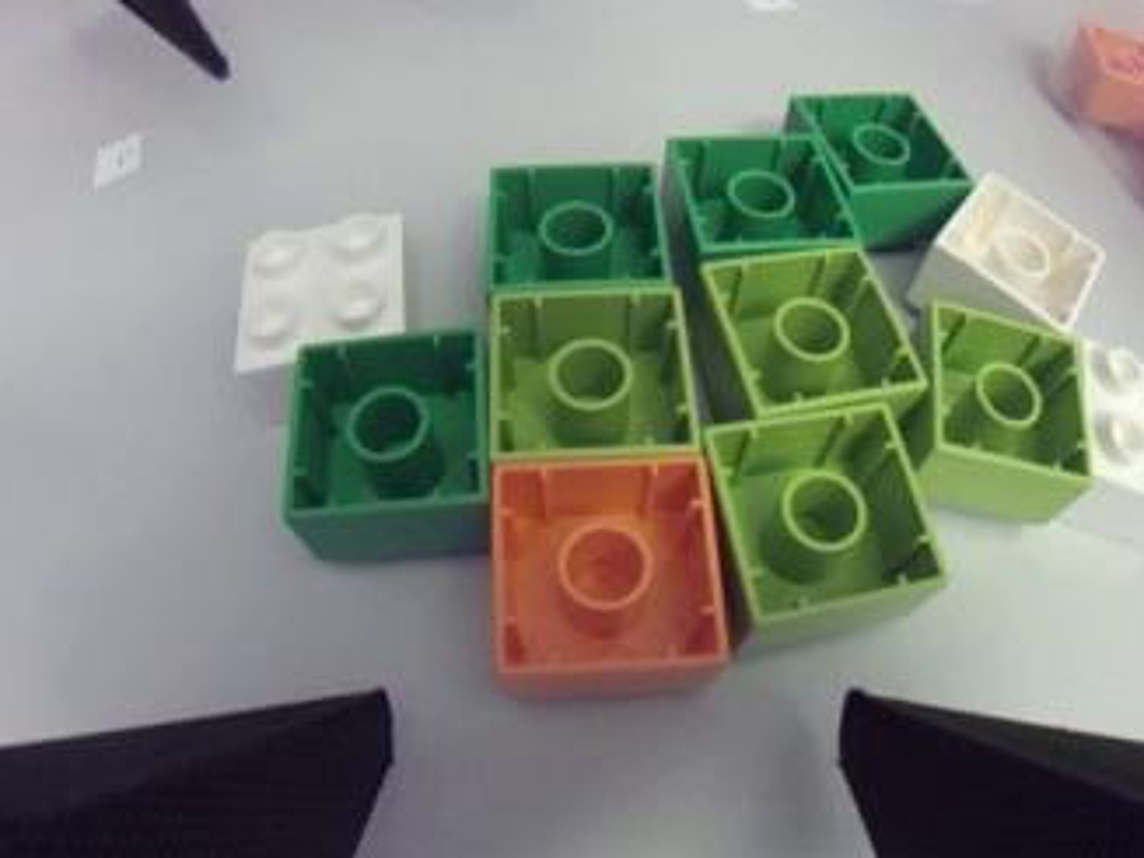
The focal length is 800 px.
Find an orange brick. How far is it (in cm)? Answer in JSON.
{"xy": [599, 572], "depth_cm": 11.8}
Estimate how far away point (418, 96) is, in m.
0.18
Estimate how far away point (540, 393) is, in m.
0.13
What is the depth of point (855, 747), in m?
0.11
